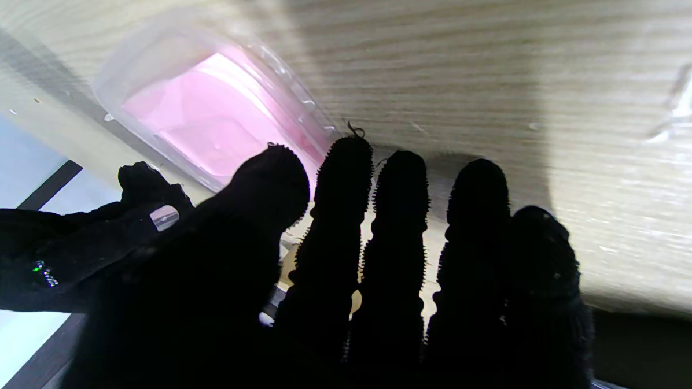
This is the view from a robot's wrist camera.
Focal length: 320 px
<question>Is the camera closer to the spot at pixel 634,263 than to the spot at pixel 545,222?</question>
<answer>No</answer>
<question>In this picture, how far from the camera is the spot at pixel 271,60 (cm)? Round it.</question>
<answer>Roughly 10 centimeters from the viewpoint.</answer>
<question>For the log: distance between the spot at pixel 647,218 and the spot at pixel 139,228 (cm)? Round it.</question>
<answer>roughly 24 centimeters</answer>
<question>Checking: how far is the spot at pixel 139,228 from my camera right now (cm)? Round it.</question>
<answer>The spot at pixel 139,228 sits about 20 centimeters away.</answer>
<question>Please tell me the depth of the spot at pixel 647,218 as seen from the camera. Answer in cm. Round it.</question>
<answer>Looks like 8 centimeters.</answer>
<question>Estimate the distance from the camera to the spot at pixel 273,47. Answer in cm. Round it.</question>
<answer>Approximately 10 centimeters.</answer>
